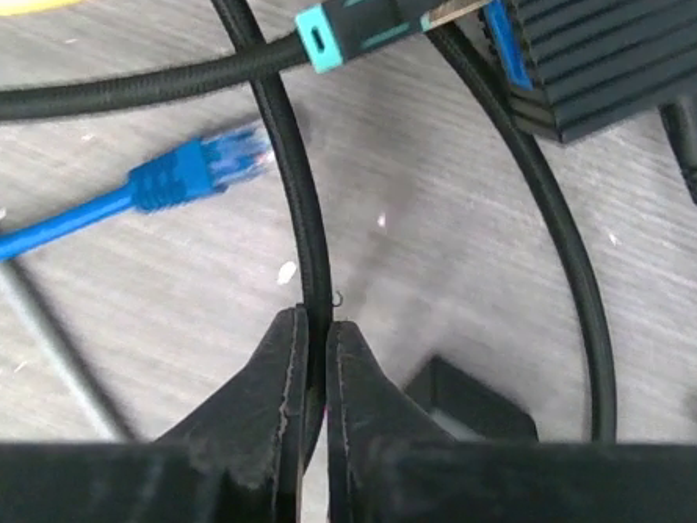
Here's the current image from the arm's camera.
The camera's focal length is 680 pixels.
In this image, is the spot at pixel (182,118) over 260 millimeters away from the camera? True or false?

False

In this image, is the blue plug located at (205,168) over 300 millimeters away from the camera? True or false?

False

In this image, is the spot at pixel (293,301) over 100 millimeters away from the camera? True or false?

True

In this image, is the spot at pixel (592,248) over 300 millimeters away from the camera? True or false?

False

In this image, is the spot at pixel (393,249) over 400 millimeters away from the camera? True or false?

False

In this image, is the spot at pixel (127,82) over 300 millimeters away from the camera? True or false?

False

